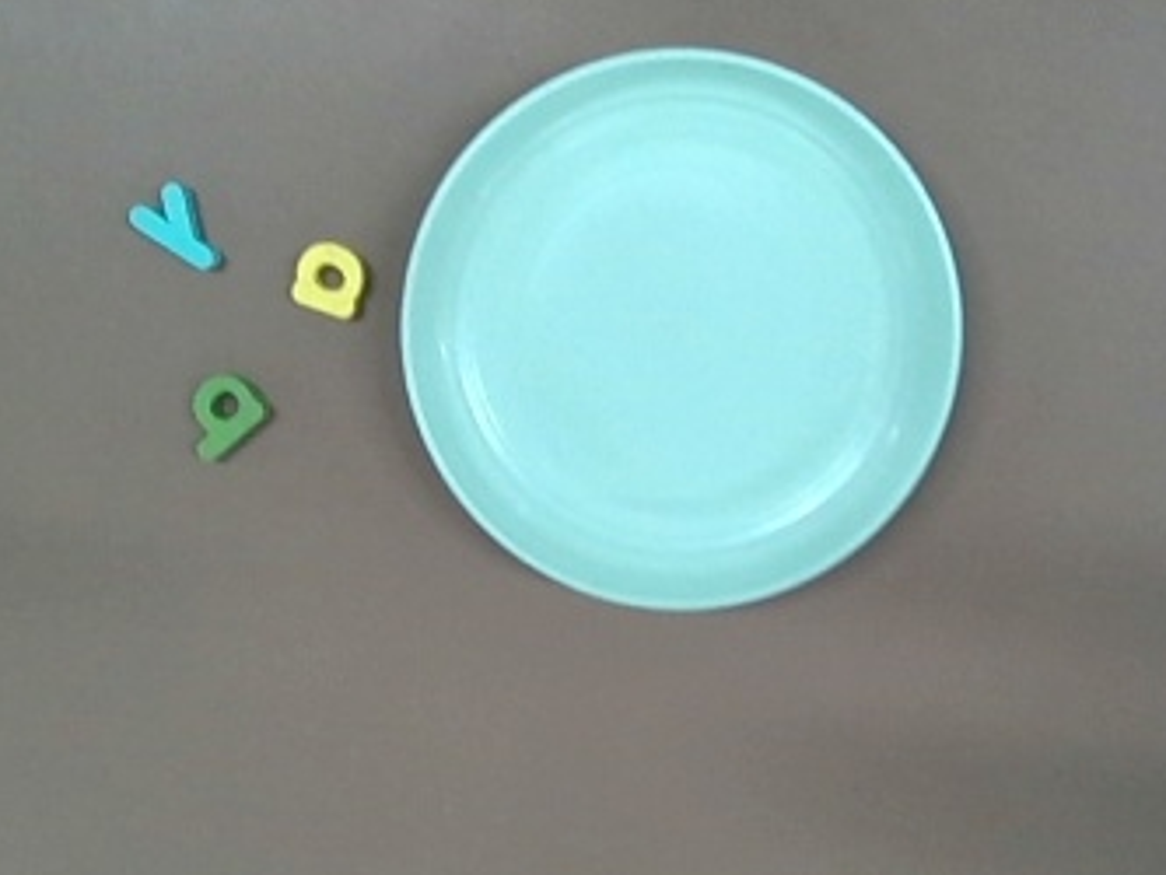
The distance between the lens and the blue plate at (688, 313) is 499mm.
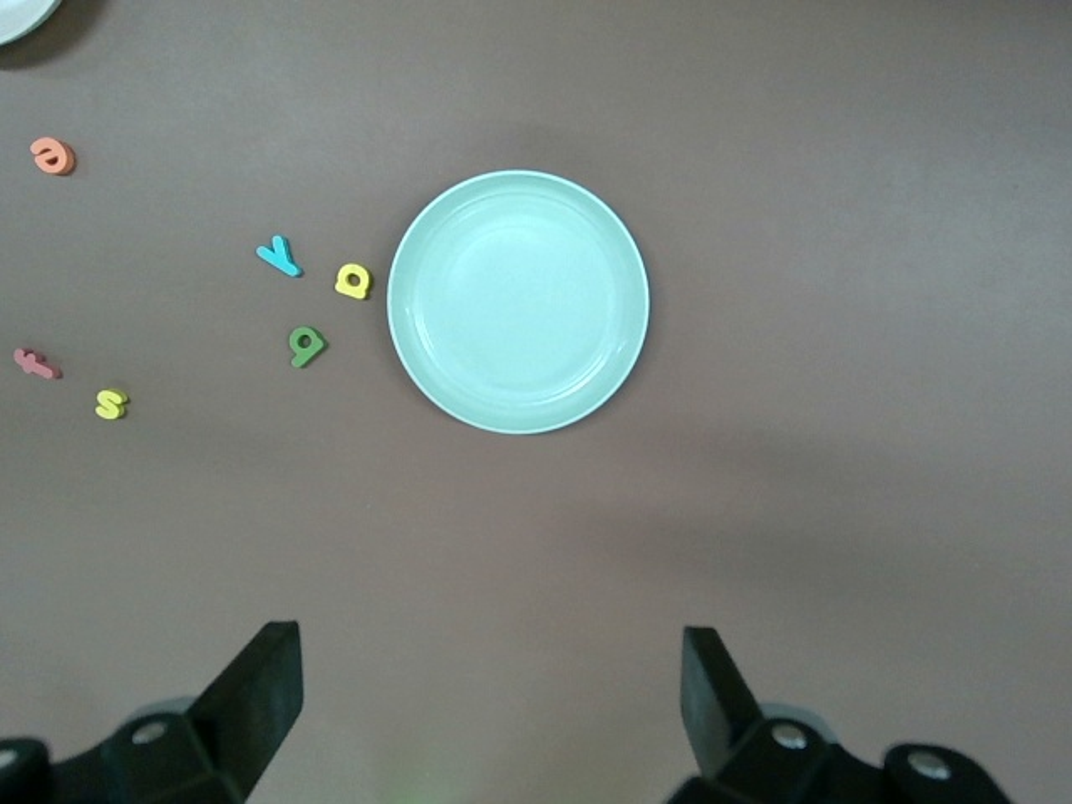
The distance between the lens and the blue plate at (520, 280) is 508mm.
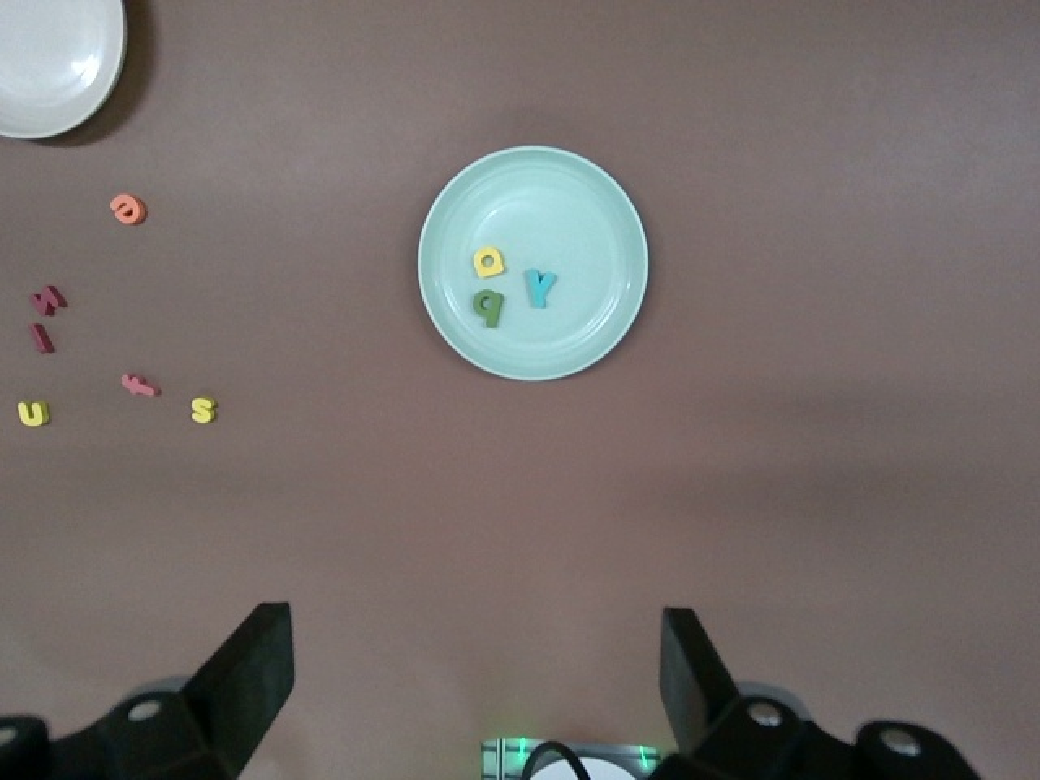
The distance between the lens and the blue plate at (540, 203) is 548mm.
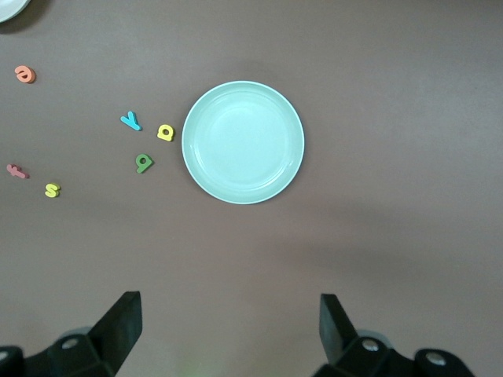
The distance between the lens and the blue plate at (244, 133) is 509mm.
